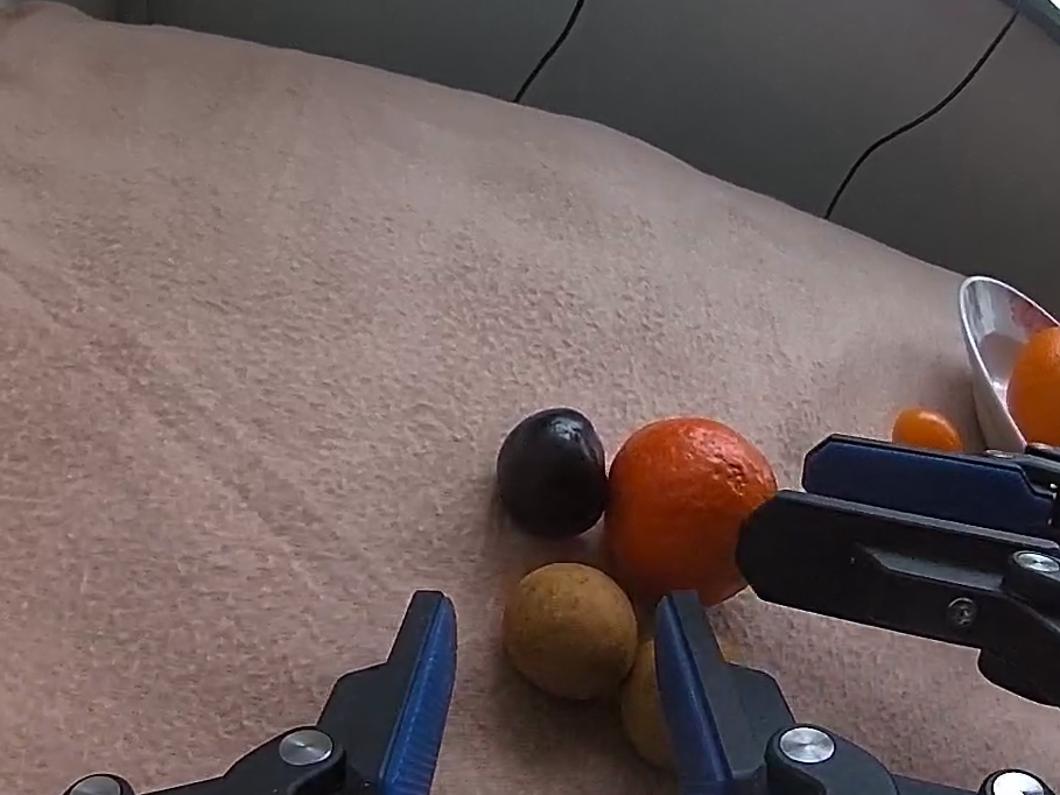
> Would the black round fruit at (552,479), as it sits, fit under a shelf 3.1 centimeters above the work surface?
Yes.
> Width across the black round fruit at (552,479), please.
2.3 centimeters.
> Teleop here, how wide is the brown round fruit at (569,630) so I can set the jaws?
2.4 centimeters.
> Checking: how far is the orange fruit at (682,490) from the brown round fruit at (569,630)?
3.6 centimeters.
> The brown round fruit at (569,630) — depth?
12.4 centimeters.
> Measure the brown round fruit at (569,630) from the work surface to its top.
1.7 centimeters.
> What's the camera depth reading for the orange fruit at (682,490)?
13.9 centimeters.
